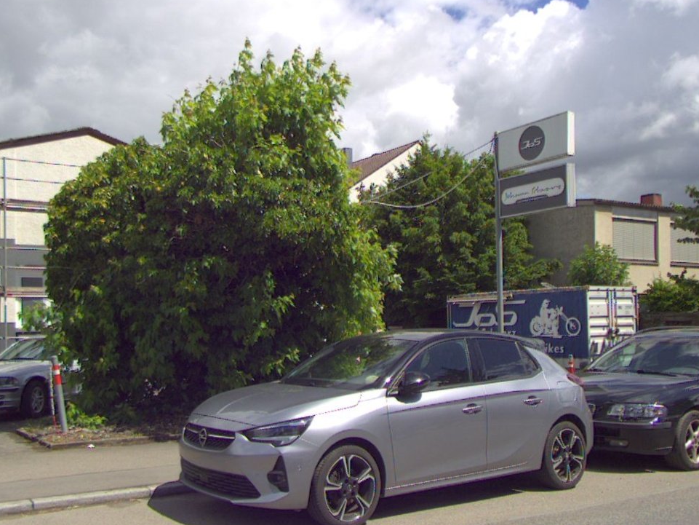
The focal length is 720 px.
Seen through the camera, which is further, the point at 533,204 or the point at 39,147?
the point at 39,147

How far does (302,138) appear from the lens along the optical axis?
890 cm

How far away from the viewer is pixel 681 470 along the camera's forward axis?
24.8 ft

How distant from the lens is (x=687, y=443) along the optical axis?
791cm

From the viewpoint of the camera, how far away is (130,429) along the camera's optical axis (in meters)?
8.50

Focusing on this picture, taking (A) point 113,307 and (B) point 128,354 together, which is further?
(B) point 128,354

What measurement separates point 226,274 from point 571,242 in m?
22.4

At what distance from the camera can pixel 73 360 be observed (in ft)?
32.0

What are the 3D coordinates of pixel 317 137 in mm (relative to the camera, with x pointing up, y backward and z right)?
(1522, -9227, -433)

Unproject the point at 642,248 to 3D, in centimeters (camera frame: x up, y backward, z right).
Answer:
(49, -3085, 1183)

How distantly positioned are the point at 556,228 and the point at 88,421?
961 inches

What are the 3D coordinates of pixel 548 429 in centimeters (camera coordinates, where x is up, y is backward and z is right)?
(-149, -681, 183)

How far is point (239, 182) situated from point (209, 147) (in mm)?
872

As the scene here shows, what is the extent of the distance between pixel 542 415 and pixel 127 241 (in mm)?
5271

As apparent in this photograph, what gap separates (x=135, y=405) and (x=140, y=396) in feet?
0.49

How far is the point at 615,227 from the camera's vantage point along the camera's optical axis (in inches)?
1173

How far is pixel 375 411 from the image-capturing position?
5500mm

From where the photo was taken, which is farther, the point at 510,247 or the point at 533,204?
the point at 510,247

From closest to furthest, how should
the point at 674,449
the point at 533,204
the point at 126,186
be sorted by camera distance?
1. the point at 674,449
2. the point at 126,186
3. the point at 533,204

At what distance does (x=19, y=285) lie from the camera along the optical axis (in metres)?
16.0

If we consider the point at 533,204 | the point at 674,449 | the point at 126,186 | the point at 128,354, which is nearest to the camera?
the point at 674,449

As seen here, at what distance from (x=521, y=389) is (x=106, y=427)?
4.98m

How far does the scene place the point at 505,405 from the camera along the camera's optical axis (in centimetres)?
636
